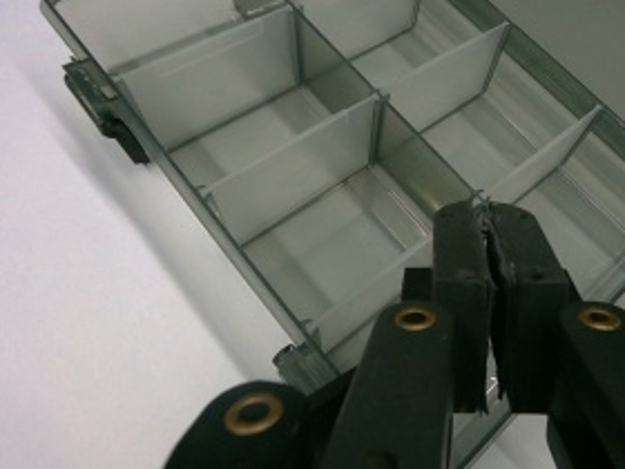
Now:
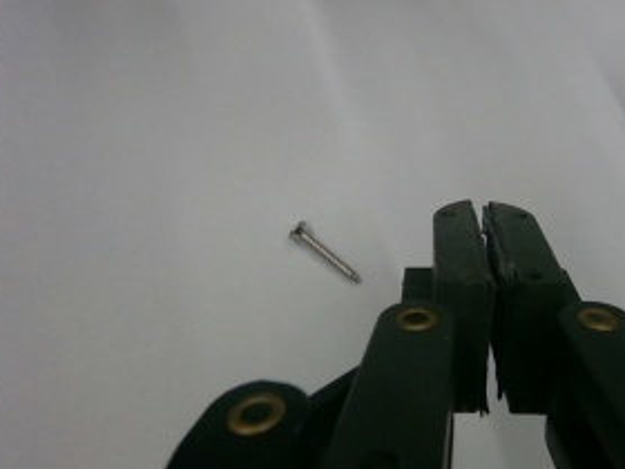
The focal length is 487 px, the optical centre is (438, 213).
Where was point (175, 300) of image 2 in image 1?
out of view
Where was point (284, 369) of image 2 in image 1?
out of view
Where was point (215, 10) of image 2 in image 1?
out of view
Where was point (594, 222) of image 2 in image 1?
[4, 222]
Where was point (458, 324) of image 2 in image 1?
on the gripper
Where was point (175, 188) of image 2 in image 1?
out of view
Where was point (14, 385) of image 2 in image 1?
out of view
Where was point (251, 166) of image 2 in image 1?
out of view
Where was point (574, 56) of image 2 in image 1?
out of view
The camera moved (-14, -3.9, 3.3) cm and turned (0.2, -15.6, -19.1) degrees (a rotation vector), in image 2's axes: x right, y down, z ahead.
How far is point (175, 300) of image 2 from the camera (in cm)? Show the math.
Match in image 1: out of view, so can't triangulate
Estimated depth ≈ 13.7 cm
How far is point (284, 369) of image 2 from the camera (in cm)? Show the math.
Match in image 1: out of view, so can't triangulate
Estimated depth ≈ 13.2 cm
